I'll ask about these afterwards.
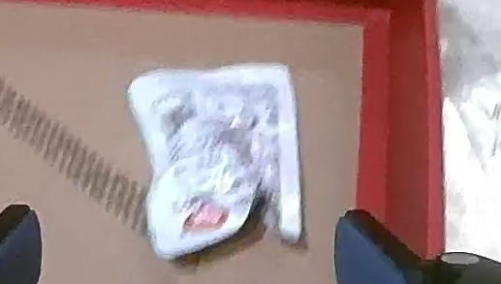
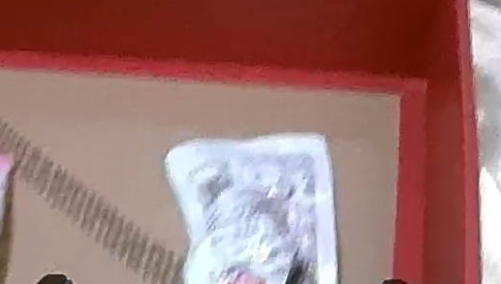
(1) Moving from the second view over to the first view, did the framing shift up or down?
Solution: Down.
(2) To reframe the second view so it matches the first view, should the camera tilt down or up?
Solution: Down.
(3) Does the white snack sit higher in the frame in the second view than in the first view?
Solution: No.
